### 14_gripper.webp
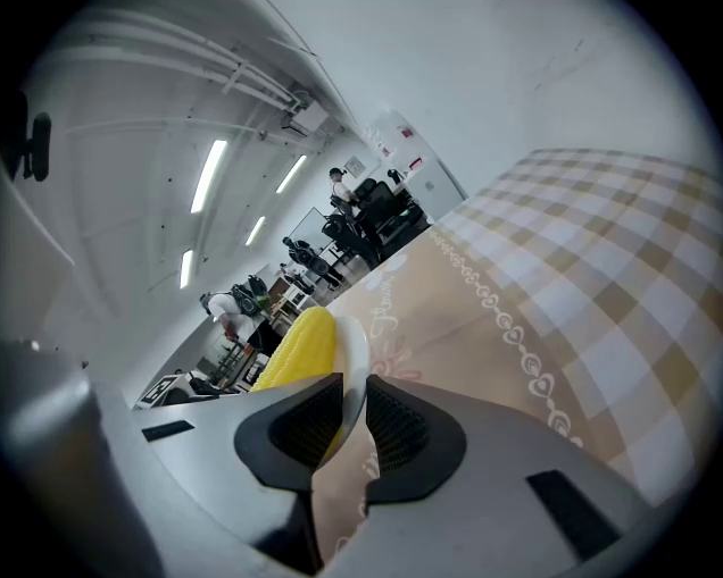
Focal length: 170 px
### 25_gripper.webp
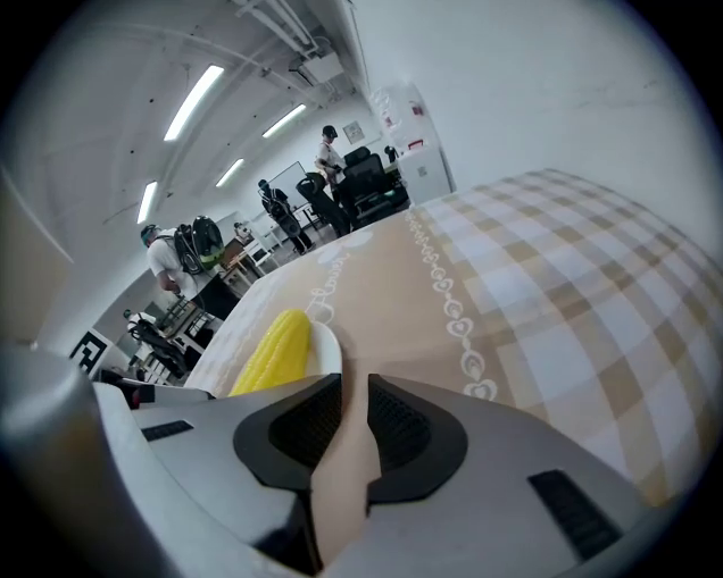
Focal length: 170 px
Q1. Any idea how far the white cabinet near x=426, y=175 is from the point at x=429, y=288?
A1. about 1.19 meters

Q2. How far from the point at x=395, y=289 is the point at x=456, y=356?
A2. about 0.10 meters

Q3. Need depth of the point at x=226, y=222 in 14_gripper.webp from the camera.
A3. about 3.43 meters

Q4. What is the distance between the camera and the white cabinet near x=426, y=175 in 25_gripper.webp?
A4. about 0.99 meters

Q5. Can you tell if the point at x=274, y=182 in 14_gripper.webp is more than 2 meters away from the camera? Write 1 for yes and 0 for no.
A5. 1

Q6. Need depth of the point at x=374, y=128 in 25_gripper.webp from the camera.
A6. about 3.58 meters

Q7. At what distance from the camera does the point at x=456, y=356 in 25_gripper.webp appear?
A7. about 0.10 meters

